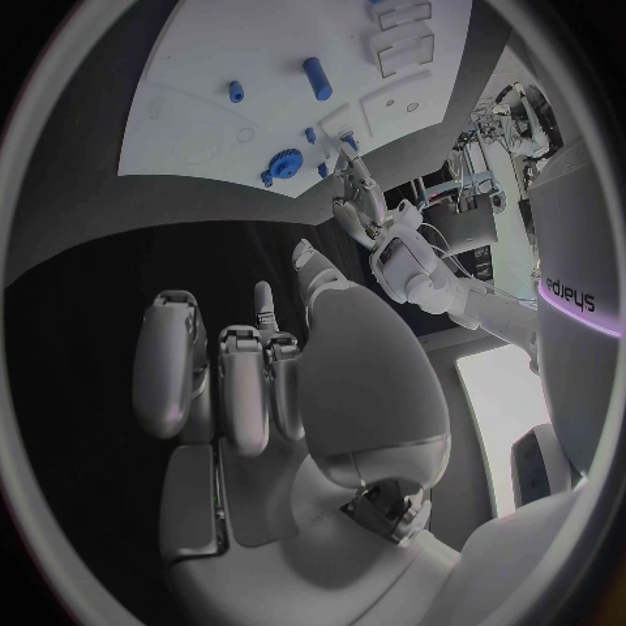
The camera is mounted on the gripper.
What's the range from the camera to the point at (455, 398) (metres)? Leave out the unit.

1.376

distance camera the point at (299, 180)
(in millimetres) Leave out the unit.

357

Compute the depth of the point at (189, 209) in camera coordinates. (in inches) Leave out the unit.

10.4

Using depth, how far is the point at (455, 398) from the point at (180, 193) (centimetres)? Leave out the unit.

227.6

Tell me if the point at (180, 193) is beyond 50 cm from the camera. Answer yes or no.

No.

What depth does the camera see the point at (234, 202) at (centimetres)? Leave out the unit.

33.3

